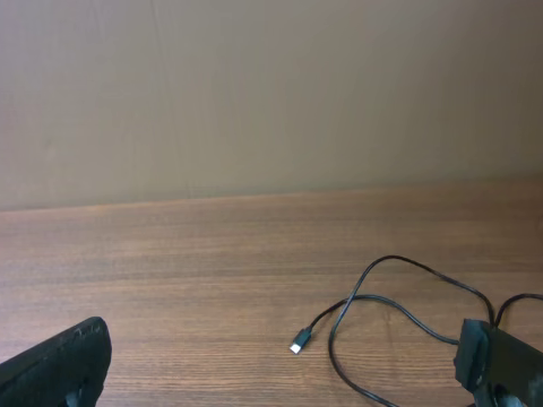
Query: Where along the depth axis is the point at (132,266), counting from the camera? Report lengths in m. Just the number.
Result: 0.480
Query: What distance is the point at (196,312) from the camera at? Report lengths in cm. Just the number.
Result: 38.6
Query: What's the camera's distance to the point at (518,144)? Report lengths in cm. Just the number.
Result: 57.6
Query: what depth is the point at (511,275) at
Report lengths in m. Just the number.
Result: 0.375
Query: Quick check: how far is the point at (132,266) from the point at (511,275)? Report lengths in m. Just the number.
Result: 0.446
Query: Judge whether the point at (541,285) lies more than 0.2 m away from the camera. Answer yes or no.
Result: Yes
